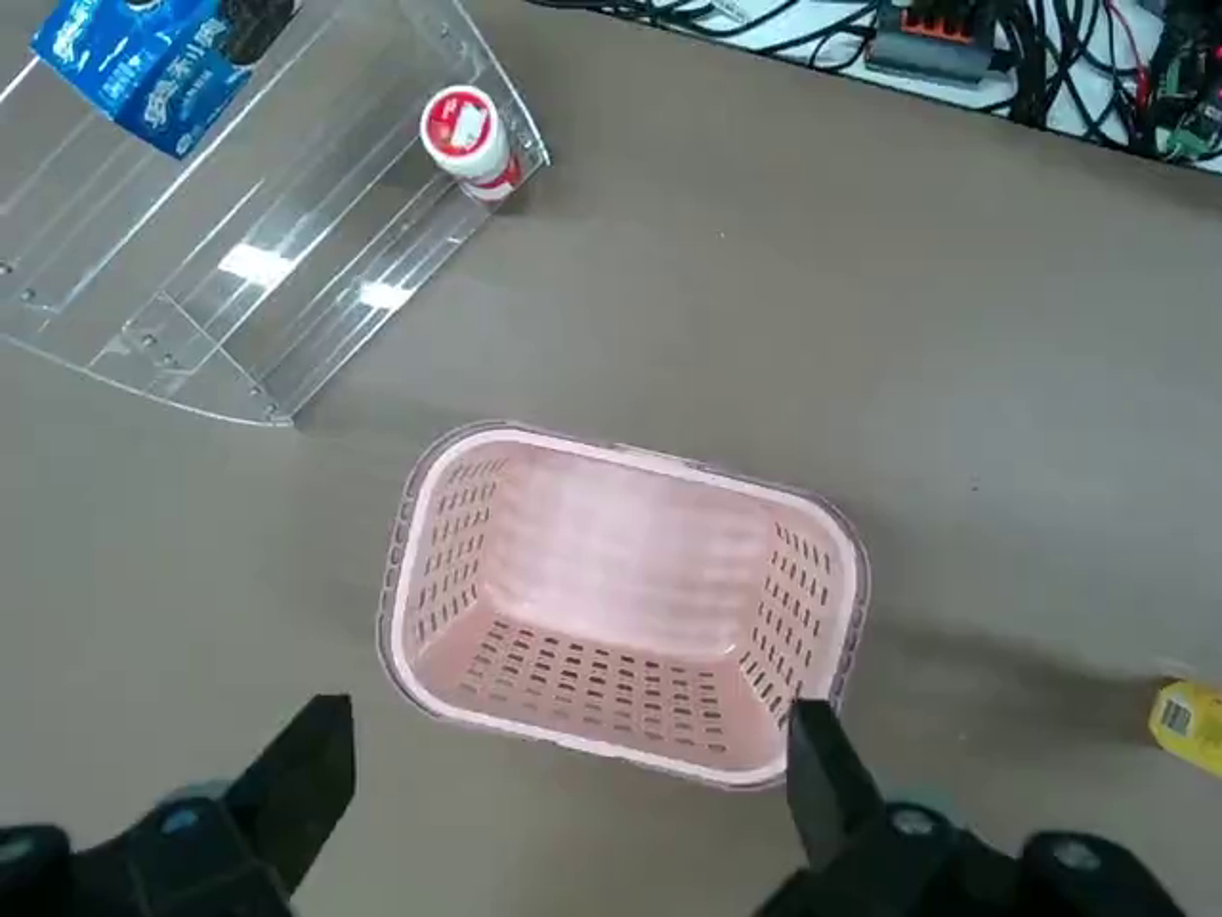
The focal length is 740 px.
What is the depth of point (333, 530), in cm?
64.8
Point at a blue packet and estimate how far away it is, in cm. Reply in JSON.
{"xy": [163, 65], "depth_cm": 37.0}
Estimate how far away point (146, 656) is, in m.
0.661
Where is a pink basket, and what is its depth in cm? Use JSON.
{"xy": [625, 602], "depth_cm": 64.0}
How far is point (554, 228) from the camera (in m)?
0.621
